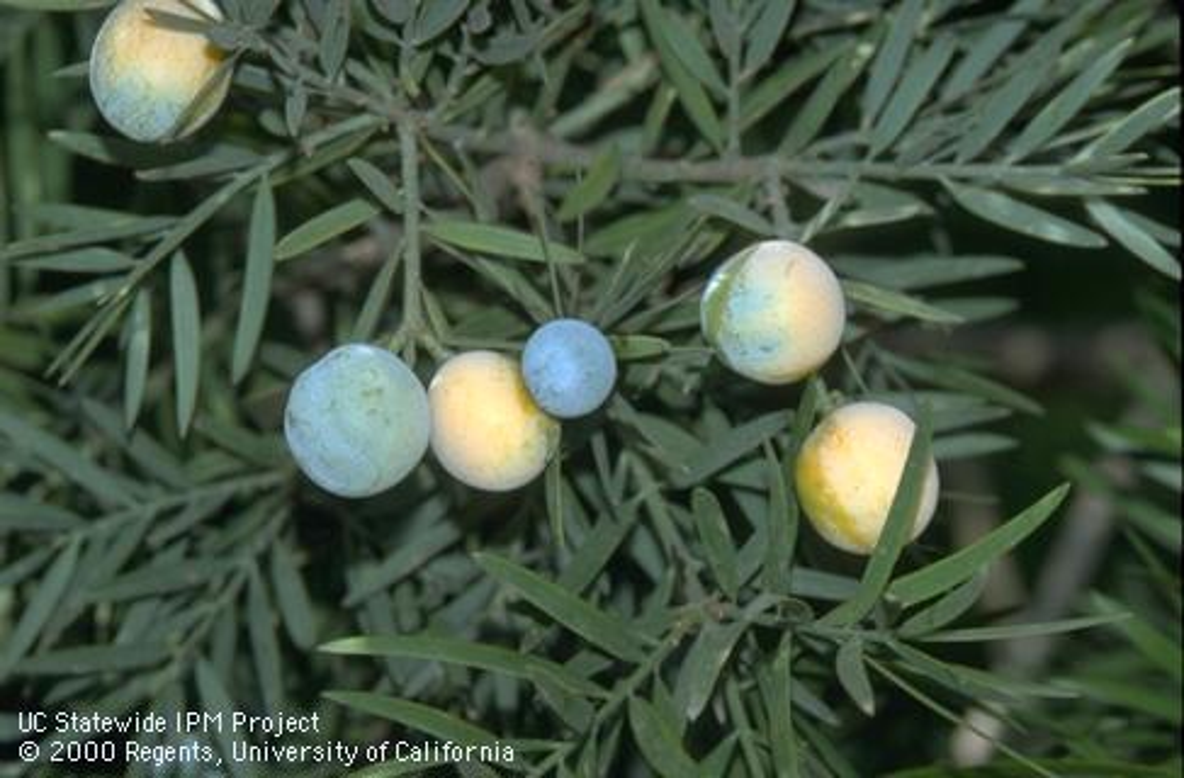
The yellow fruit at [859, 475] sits twelve inches from the camera.
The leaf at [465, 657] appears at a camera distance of twelve inches.
